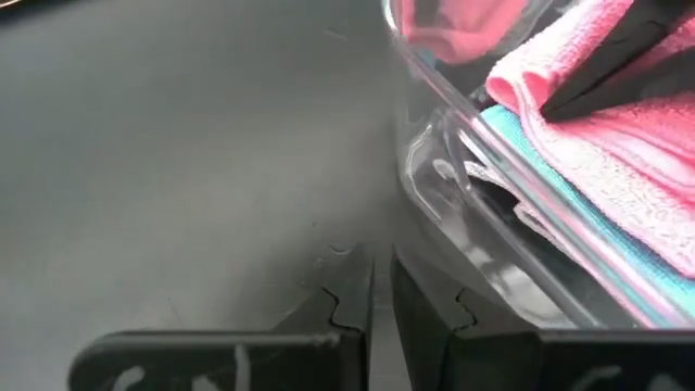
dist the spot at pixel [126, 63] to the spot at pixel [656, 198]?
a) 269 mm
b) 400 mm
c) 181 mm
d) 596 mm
a
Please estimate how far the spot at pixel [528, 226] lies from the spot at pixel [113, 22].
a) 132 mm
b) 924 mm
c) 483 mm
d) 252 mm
d
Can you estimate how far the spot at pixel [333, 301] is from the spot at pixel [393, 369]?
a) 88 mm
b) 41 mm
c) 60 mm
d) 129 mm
d
